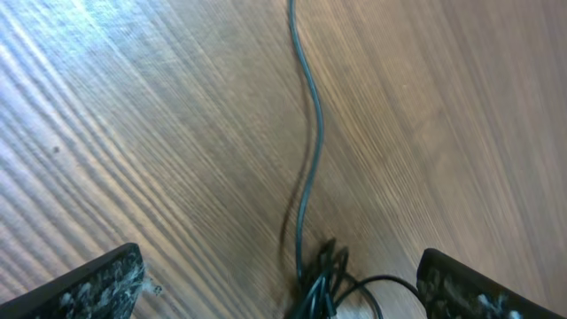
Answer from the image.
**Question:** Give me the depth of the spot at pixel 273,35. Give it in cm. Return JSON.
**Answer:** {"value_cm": 18.1}

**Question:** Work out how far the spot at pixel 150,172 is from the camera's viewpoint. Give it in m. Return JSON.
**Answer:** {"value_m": 0.158}

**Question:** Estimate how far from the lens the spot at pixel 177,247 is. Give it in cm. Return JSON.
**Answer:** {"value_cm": 16.7}

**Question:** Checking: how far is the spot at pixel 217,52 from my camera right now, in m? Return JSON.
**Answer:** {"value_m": 0.167}

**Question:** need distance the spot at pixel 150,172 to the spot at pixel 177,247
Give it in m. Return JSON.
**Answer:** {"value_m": 0.047}

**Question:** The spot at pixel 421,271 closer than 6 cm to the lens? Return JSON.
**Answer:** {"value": false}

